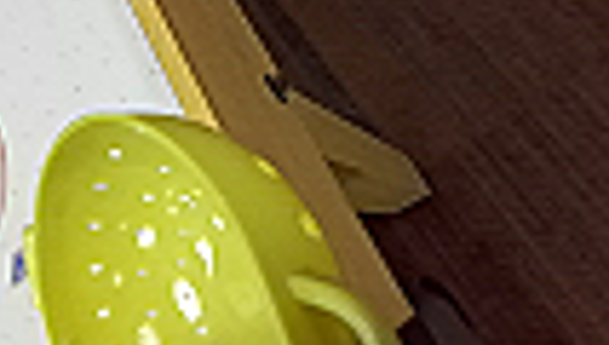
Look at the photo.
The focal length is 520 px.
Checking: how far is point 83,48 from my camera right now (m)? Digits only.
0.298

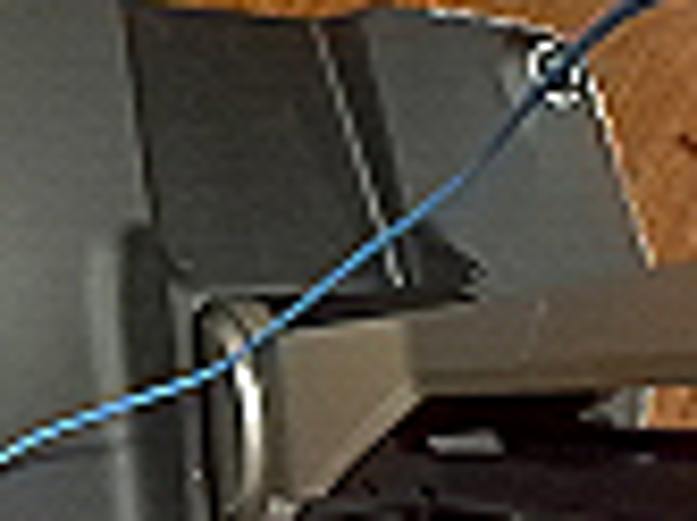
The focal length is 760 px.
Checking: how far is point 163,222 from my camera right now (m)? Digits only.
0.471

